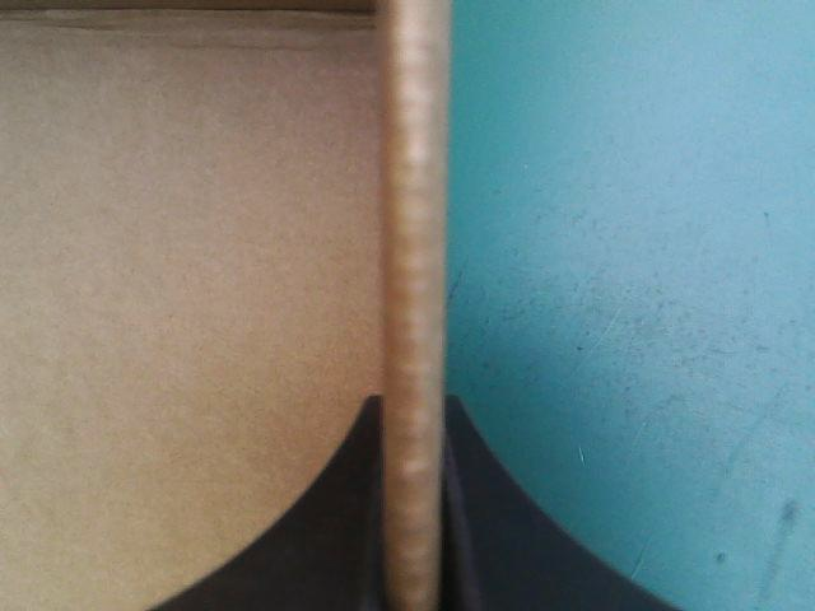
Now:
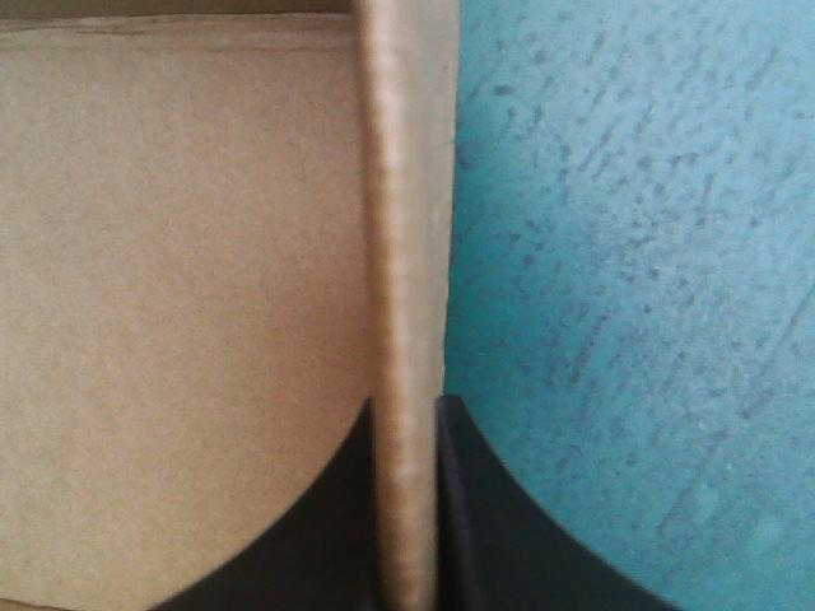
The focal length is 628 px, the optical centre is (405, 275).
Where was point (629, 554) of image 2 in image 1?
hidden
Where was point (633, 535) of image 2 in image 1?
hidden
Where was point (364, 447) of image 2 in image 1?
on the gripper
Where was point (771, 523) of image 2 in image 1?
hidden
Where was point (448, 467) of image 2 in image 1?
on the gripper
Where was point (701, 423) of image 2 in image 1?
hidden
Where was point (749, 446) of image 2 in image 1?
hidden
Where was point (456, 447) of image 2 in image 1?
on the gripper
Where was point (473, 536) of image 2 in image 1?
on the gripper
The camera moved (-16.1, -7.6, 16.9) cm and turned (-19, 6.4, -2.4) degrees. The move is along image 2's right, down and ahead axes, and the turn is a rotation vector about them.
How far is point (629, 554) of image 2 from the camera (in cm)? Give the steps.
Match in image 1: hidden, so can't triangulate
Depth by eye ~ 21.7 cm
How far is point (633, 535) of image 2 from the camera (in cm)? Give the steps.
Match in image 1: hidden, so can't triangulate
Depth by eye ~ 21.6 cm
